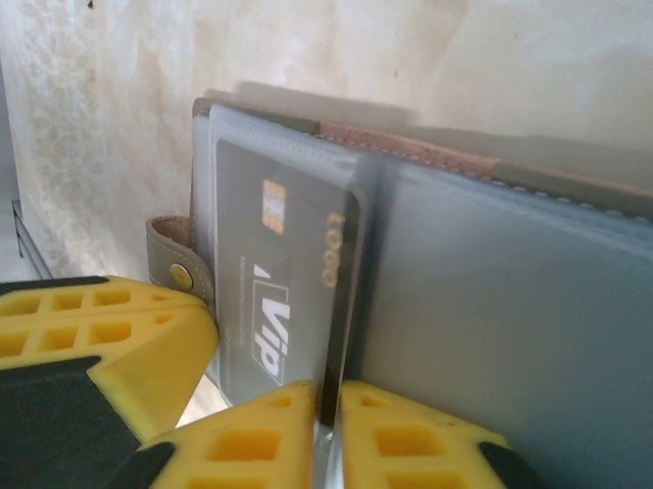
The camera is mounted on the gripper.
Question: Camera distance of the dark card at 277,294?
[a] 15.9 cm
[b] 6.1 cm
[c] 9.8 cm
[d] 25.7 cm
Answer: c

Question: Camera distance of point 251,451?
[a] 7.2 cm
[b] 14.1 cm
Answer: a

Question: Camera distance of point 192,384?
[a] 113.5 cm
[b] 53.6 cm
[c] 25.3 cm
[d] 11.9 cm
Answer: d

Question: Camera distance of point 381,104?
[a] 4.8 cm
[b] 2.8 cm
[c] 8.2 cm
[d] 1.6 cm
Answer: c

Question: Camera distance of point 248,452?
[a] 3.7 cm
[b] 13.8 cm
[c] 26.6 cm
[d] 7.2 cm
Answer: d

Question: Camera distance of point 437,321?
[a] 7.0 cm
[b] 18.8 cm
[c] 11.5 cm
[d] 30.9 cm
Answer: a

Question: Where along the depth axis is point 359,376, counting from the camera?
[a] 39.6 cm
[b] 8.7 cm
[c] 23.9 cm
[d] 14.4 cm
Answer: b

